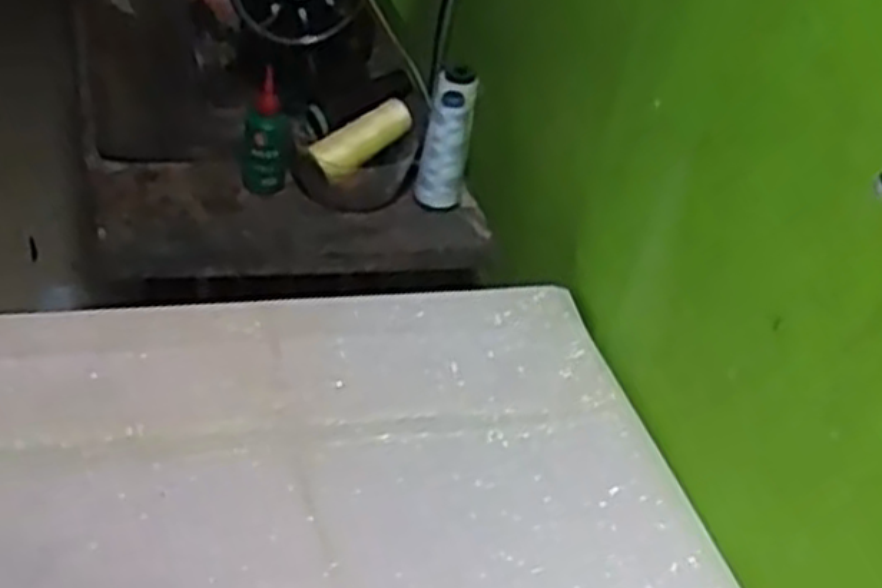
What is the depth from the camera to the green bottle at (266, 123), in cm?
104.3
